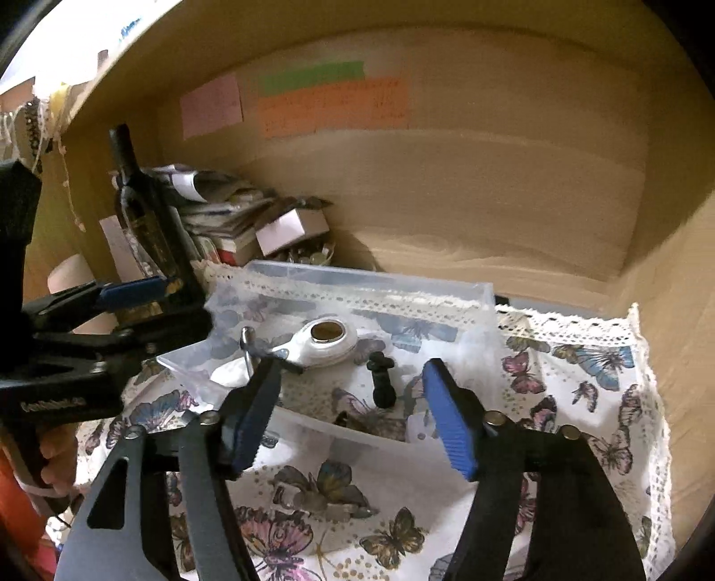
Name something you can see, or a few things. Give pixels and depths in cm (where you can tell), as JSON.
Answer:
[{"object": "dark wine bottle", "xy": [143, 215], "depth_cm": 25.7}, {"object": "butterfly-print cloth", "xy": [581, 402]}, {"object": "round brown inset", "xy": [329, 338], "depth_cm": 24.6}, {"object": "clear plastic box", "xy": [487, 313]}, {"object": "metal rod", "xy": [247, 349]}]

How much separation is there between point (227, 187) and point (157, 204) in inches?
4.50

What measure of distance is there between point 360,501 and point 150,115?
663mm

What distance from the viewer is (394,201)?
33.2 centimetres

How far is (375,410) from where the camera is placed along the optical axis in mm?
221

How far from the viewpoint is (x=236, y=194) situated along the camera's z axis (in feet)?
1.165

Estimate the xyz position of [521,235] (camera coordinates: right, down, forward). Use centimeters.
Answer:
(21.2, -7.6, 29.1)

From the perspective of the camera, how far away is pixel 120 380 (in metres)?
0.072

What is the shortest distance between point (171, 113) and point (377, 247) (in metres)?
0.457

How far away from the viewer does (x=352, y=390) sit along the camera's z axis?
0.788 ft

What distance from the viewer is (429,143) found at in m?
0.272

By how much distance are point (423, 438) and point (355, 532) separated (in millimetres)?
86

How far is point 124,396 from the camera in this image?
8.95 inches

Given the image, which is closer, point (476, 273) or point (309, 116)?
point (309, 116)

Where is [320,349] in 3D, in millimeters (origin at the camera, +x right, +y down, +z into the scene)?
(-27, 46, 239)

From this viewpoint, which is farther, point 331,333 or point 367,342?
point 367,342

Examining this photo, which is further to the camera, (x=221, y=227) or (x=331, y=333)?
(x=221, y=227)

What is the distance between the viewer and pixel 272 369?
110mm
